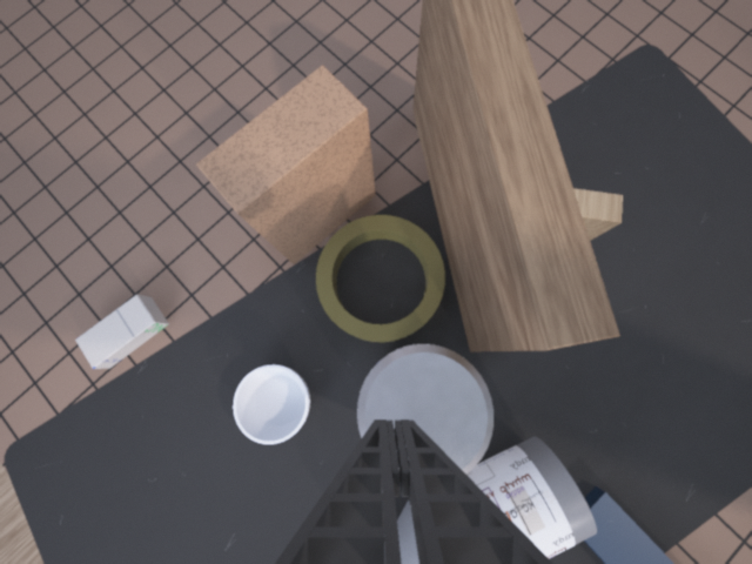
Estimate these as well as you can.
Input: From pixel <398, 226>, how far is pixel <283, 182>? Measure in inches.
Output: 4.4 inches.
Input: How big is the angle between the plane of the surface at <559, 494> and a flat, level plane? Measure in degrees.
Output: 16°.
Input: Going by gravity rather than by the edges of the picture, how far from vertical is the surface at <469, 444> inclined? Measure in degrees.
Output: 90°.
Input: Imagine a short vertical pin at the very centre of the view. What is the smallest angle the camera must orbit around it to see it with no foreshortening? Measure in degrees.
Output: 79°.
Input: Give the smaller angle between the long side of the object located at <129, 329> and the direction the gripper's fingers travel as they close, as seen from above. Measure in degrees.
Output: 39°.
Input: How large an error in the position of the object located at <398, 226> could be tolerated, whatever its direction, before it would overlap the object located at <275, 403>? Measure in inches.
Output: 1.9 inches.
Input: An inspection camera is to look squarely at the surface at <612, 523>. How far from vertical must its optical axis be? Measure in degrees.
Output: 0°.
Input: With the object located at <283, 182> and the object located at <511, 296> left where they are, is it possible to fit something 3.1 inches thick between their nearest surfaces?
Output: No.
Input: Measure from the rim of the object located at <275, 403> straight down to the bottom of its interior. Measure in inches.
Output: 0.9 inches.
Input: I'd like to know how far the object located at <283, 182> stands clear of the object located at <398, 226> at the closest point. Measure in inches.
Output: 0.4 inches.
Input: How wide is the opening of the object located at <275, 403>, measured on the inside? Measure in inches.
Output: 2.1 inches.
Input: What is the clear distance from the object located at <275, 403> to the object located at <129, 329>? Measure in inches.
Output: 3.5 inches.
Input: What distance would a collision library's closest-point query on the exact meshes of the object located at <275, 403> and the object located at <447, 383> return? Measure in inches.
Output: 1.8 inches.
